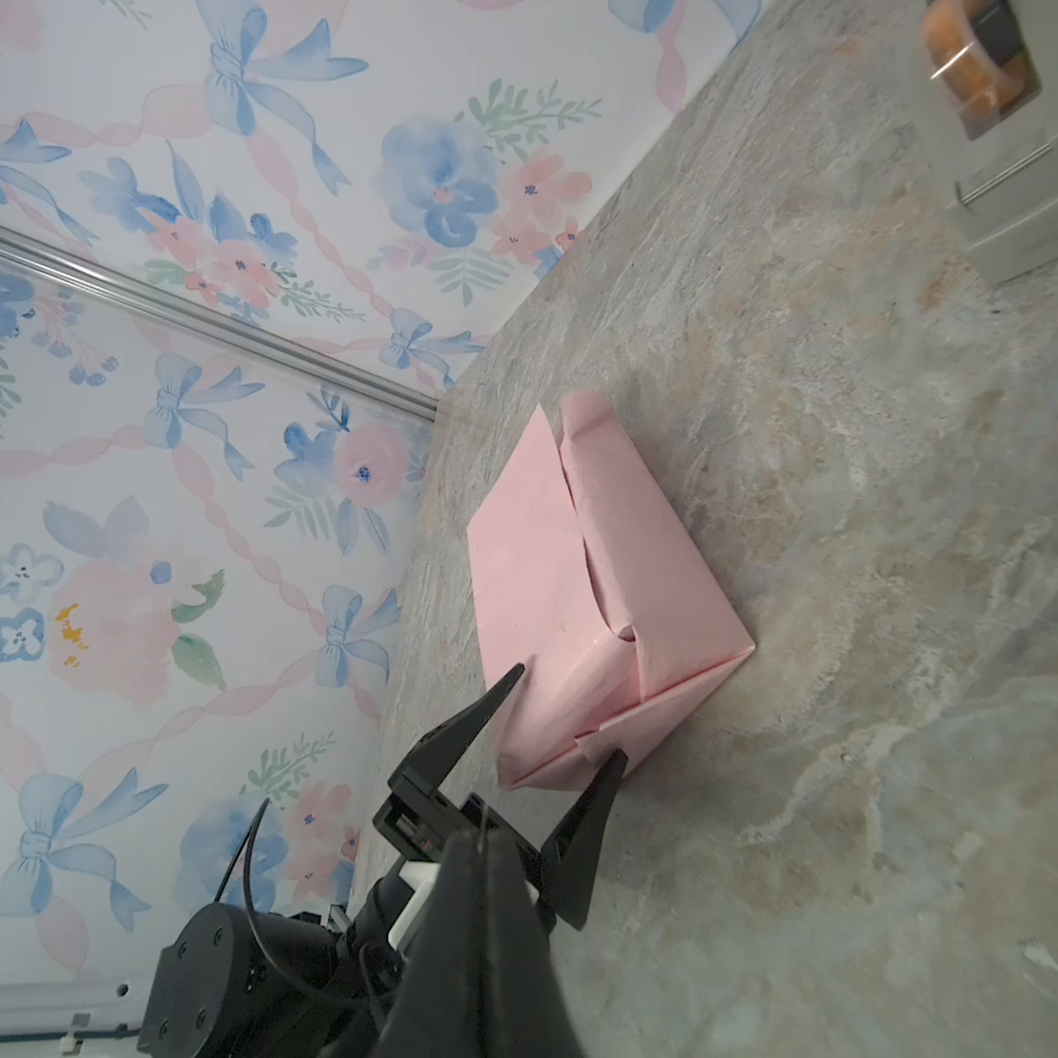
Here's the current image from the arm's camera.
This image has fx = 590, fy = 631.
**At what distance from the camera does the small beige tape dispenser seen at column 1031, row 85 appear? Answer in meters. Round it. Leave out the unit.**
0.21

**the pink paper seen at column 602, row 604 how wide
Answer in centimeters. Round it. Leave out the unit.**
14

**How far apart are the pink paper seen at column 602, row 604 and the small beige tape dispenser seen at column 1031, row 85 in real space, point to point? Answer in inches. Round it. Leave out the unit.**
9

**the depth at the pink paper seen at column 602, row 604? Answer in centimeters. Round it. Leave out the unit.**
28

